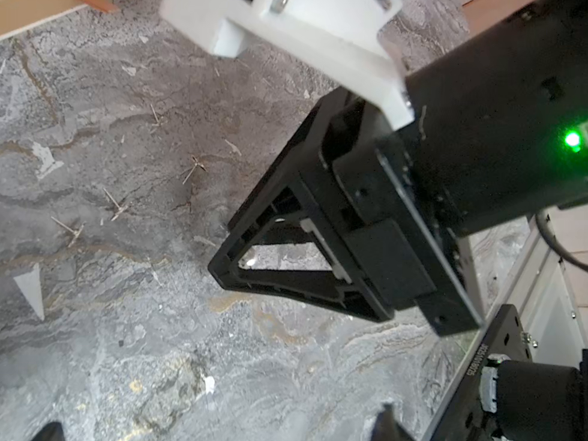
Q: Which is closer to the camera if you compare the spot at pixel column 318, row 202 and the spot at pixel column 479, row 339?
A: spot at pixel column 318, row 202
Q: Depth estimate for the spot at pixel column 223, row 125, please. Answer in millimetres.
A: 217
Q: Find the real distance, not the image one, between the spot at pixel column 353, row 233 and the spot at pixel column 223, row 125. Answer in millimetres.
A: 120
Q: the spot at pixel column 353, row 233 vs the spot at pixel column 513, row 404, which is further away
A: spot at pixel column 513, row 404
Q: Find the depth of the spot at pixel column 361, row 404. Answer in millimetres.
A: 275
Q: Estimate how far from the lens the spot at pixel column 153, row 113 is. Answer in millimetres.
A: 186
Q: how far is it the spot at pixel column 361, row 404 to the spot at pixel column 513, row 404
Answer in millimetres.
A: 170
